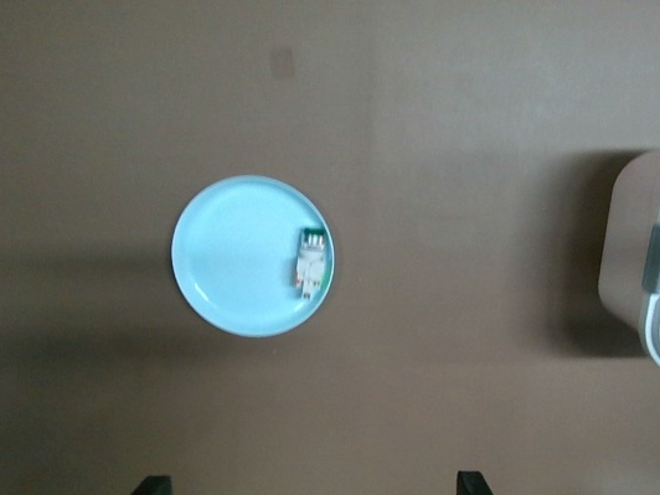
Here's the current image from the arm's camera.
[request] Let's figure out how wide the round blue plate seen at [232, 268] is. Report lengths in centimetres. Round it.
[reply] 19
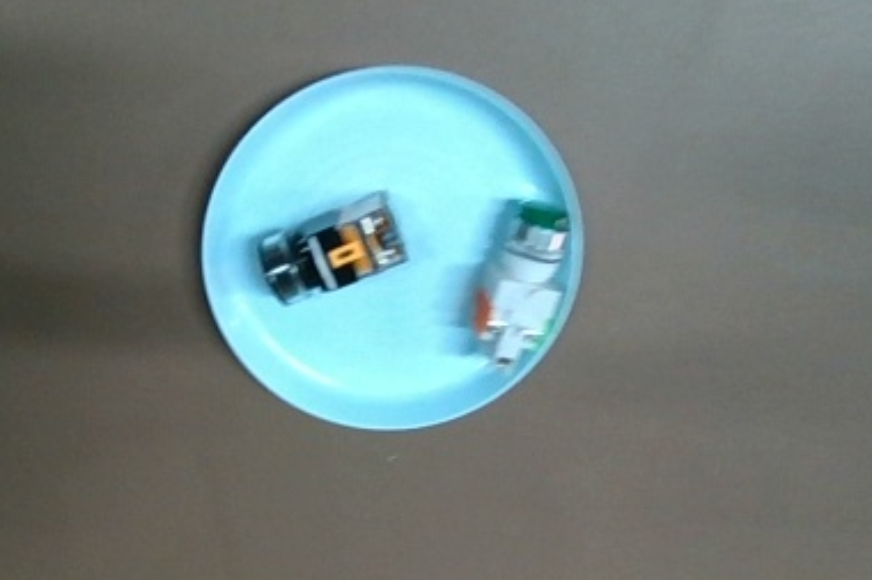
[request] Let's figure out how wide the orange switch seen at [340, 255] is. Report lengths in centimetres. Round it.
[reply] 4
